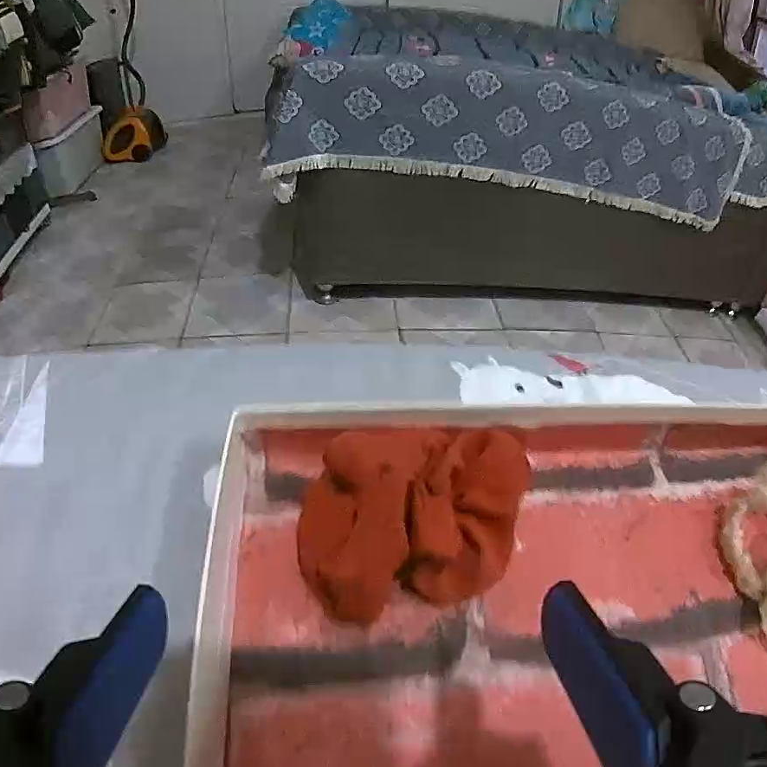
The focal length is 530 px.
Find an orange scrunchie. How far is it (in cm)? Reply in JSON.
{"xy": [419, 509], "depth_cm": 18.2}
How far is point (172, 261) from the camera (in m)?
1.721
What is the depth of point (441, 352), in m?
0.296
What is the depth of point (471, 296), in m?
1.568
